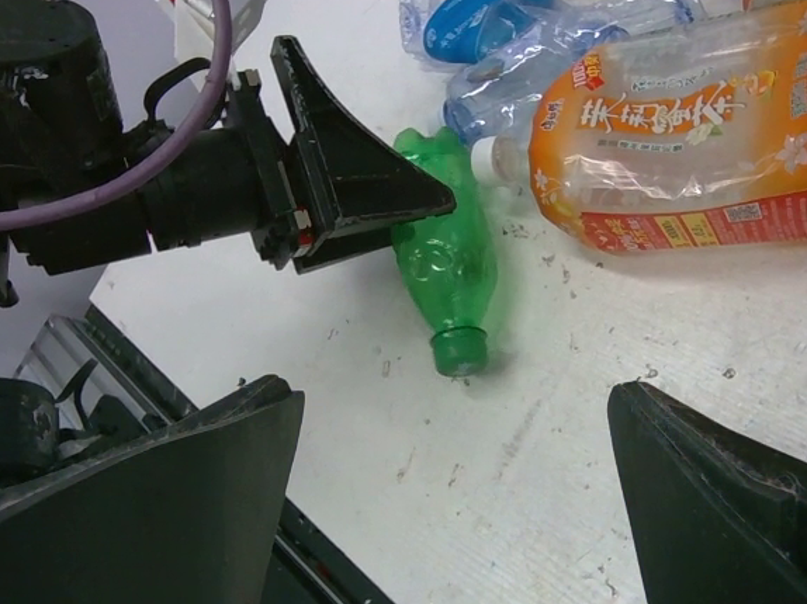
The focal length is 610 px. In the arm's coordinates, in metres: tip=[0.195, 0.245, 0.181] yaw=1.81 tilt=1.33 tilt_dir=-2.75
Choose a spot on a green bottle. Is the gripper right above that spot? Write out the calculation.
Green bottle: at (450, 260)
Going straight down, the gripper lands at: (656, 484)
Gap right in the image ≈ -0.089 m
Gap up in the image ≈ 0.126 m
Image right, in the arm's axes = (cos(yaw), sin(yaw)) = (cos(1.81), sin(1.81)) = (-0.237, 0.972)
Image up, in the arm's axes = (-sin(yaw), cos(yaw)) = (-0.972, -0.237)
Move = gap right × image right + gap up × image up = -0.089 × (-0.237, 0.972) + 0.126 × (-0.972, -0.237) = (-0.101, -0.116) m
New position = tip + move = (0.195, 0.245) + (-0.101, -0.116) = (0.094, 0.129) m
Distance to move = √((-0.101)² + (-0.116)²) = 0.154 m
Lined up (within 0.02 m)? 0.154 ≥ 0.02, so no
